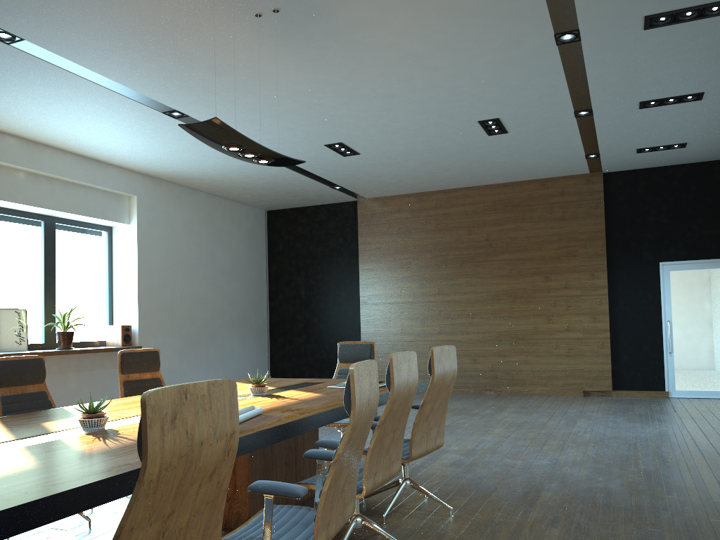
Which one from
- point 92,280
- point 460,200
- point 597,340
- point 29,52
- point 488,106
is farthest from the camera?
point 460,200

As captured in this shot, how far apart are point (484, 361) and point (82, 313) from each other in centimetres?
659

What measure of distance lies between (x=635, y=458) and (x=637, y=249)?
539 cm

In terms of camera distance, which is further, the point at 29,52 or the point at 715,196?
the point at 715,196

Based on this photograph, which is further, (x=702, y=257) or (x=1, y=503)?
(x=702, y=257)

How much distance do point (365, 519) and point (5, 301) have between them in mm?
6570

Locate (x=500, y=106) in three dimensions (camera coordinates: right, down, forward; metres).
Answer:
(1.60, -2.18, 7.07)

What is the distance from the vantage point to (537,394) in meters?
10.6

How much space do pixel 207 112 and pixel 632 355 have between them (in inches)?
296

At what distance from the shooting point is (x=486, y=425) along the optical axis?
302 inches

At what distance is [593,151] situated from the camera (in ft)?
29.8

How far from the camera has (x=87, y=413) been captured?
3.10m

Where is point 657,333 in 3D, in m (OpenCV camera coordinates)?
(4.78, 0.56, 10.00)

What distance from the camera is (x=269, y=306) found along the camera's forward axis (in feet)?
42.2

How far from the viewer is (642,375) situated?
1007 cm

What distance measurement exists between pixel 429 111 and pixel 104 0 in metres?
3.72

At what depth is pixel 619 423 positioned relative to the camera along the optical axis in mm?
7575

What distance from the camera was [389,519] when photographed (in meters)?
4.08

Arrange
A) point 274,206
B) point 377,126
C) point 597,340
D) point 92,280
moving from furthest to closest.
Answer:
point 274,206 > point 597,340 > point 92,280 > point 377,126

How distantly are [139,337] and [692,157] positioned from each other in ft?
29.2

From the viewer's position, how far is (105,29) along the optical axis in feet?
16.5

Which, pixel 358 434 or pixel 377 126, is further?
pixel 377 126

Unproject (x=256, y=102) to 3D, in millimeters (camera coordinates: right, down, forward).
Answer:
(-1113, -2123, 6731)
